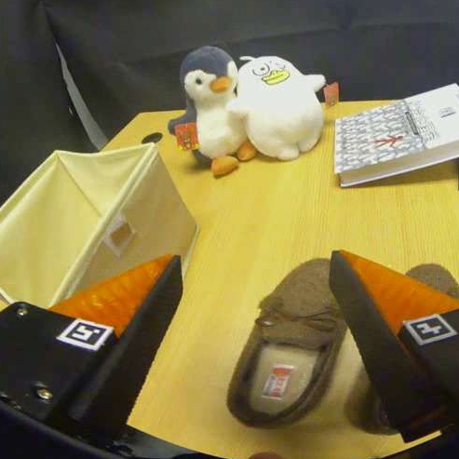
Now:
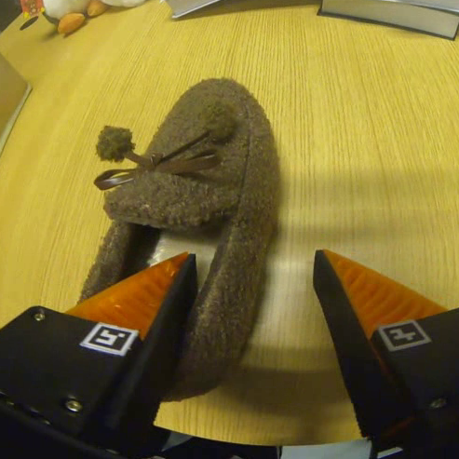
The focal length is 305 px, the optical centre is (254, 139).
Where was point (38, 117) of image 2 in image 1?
[214, 264]
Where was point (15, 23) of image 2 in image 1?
[121, 129]
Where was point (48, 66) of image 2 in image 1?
[204, 206]
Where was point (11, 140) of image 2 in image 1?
[180, 281]
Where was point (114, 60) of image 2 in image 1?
[293, 219]
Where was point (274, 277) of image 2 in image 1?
hidden
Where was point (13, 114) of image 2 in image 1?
[179, 255]
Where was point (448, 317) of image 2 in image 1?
on the gripper
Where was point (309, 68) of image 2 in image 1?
out of view
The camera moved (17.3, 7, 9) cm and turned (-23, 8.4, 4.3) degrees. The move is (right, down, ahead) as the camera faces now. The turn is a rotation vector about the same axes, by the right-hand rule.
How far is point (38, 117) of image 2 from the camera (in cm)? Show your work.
Match in image 1: (214, 264)
Lens distortion: too large to triangulate
Estimated depth ≈ 32.0 cm
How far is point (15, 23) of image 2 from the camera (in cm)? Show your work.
Match in image 1: (121, 129)
Lens distortion: too large to triangulate
Estimated depth ≈ 62.9 cm
